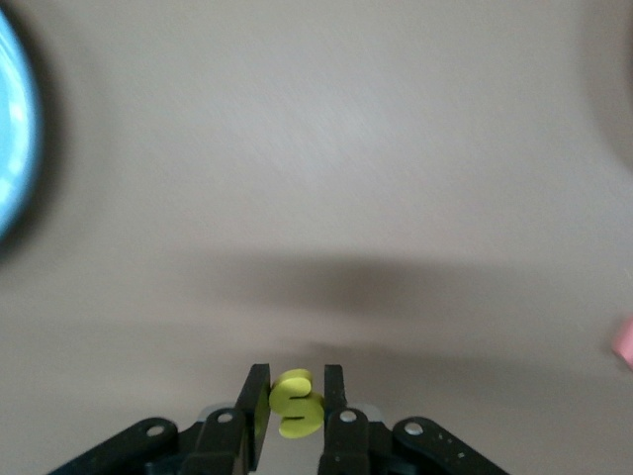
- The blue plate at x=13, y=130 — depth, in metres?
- It's about 0.215 m away.
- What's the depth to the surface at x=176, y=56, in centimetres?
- Its depth is about 21.7 cm.
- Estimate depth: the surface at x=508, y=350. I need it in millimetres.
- I'd estimate 226 mm.
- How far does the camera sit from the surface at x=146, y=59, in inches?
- That's 8.6 in.
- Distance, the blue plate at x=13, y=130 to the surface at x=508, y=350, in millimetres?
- Somewhere around 313 mm.
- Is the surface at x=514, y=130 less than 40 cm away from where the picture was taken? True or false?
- true
